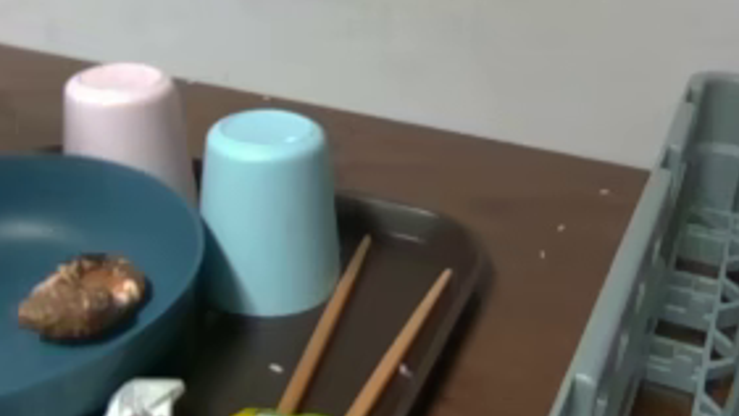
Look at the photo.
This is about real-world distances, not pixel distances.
Checking: how far is the point at (574, 398) from the point at (266, 182)?
approximately 8.0 inches
The point at (101, 240) nearer to the lens than the point at (574, 398)? (yes/no)
no
Which is nearer to us in this shot, the point at (6, 61) or the point at (266, 182)?
the point at (266, 182)
